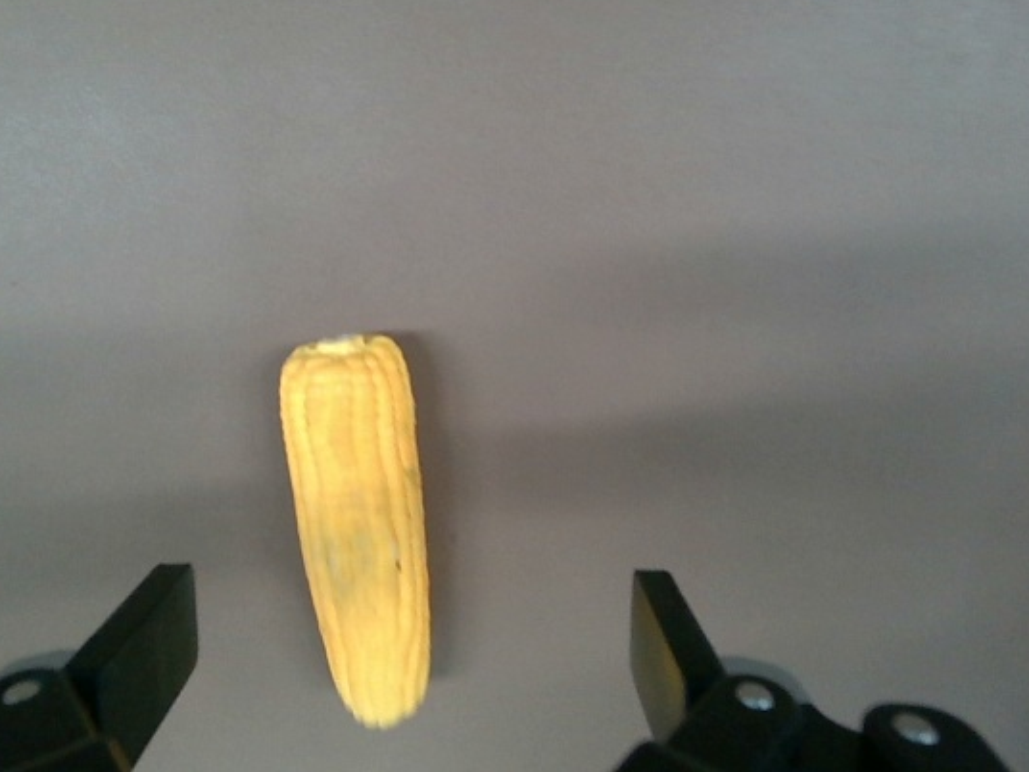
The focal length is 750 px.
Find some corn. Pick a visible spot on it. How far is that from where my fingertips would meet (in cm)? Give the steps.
Where the fingertips would meet: pixel (420, 586), depth ≈ 16.4 cm
Corn: pixel (346, 398), depth ≈ 26.1 cm
Forward = object depth - fingertip depth = 26.1 - 16.4 = 9.7 cm
Right of the fingertips ≈ -3.2 cm
Down from the fingertips ≈ -3.1 cm
Straight-line distance = sqrt(forward^2 + right^2 + down^2) = sqrt(9.7^2 + (-3.2)^2 + (-3.1)^2) = 10.7 cm
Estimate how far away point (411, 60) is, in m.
0.28
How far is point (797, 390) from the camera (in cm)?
30.3
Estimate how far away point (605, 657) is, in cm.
32.6
